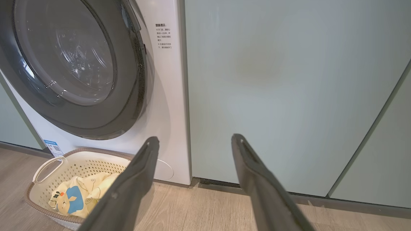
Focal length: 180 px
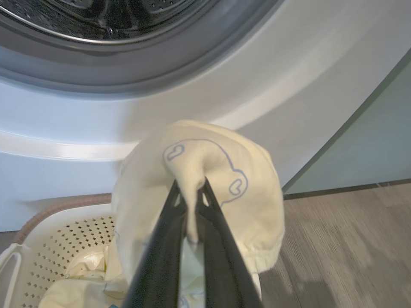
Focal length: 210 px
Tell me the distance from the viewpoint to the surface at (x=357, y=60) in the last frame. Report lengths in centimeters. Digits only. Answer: 20.4
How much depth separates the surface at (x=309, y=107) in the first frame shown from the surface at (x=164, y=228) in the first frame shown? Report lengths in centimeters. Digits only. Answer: 12.2
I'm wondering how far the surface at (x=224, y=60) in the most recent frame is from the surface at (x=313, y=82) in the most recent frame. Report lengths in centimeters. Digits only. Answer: 9.4
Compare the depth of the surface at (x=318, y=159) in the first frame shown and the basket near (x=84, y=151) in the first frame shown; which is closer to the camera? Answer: surface at (x=318, y=159) in the first frame shown
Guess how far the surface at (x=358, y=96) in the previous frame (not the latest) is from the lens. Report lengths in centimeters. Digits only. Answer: 37.1
